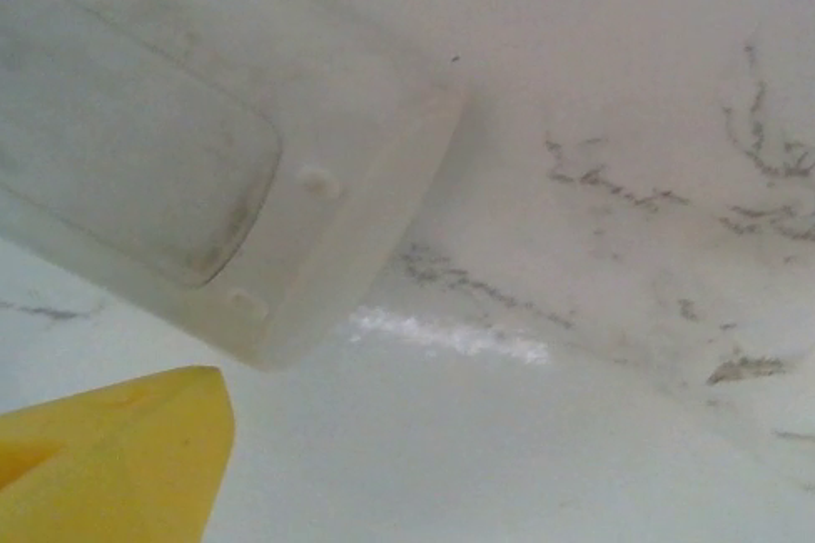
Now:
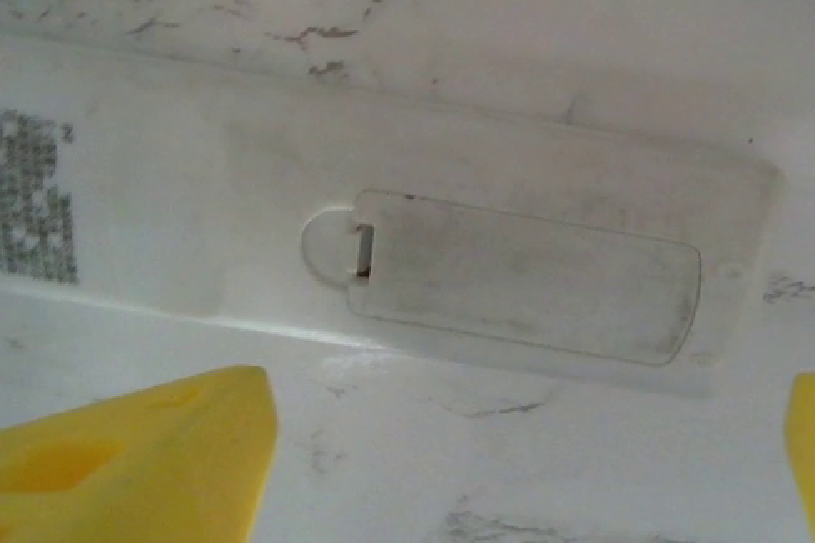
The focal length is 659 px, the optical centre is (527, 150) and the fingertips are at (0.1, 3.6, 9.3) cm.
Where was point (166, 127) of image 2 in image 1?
out of view
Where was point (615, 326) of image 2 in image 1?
[134, 204]
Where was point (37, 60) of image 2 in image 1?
out of view
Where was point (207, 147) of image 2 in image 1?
out of view
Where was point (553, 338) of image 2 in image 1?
[37, 188]
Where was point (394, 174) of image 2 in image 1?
out of view
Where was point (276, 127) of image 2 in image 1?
out of view
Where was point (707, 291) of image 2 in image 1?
[275, 198]
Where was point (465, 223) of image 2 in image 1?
out of view
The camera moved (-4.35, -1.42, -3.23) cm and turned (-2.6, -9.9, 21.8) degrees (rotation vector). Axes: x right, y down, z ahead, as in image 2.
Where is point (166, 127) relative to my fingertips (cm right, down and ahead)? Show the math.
In image 1: out of view, so can't triangulate
Estimated depth ≈ 11.0 cm
Right of the camera = (x - centre x) * depth / focal length = (166 - 527) * 11.0 / 659 = -6.0 cm
Down from the camera = (y - centre y) * depth / focal length = (127 - 150) * 11.0 / 659 = -0.4 cm
Offset = (right, down, depth) - fingertips = (-6.0, -0.4, 11.0) - (0.1, 3.6, 9.3) = (-6.1, -4.0, 1.7) cm
Is that point where the fingertips would close? no
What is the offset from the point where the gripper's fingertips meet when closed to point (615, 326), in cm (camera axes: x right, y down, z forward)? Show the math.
In image 1: (134, 204)
Lens distortion: small
With the camera's turn undone = (134, 204) rotated by (2.6, 9.9, -21.8) degrees = (312, 281)
Shift in x = 312 - 615 = -303 px
Pixels from centre = 312 - 527 = -215 px
Depth = (focal length * move right - pixels from centre * move ahead) / shift = (659 * (-4.35) - (-215) * (-3.23)) / (-303) = (-2866.65 - 694.45) / (-303) = -3561.1 / (-303) = 11.8 cm
Right of the camera = (x - centre x) * depth / focal length = (615 - 527) * 11.8 / 659 = 1.6 cm
Down from the camera = (y - centre y) * depth / focal length = (326 - 150) * 11.8 / 659 = 3.2 cm
Offset = (right, down, depth) - fingertips = (1.6, 3.2, 11.8) - (0.1, 3.6, 9.3) = (1.5, -0.4, 2.5) cm
Is that point where the fingertips would close? no
